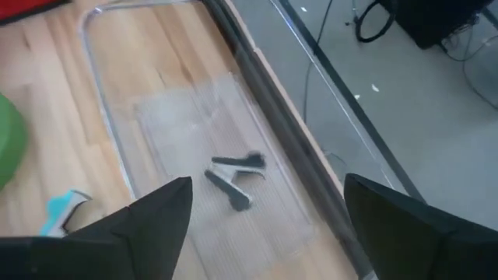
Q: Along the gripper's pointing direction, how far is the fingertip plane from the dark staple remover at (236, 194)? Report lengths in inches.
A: 4.7 in more.
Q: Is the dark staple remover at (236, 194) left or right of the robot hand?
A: Left.
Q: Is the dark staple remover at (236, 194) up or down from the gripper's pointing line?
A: You'd move down.
